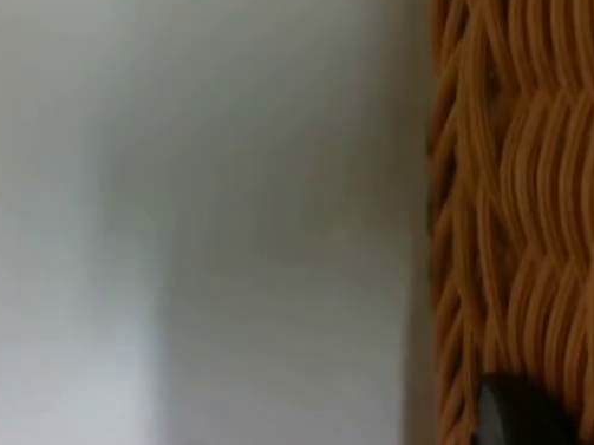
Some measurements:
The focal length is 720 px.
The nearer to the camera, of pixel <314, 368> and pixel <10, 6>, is pixel <10, 6>.
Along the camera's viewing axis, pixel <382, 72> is sixteen centimetres out.
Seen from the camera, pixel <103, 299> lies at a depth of fifteen centimetres.
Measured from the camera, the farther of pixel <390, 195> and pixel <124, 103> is pixel <390, 195>.
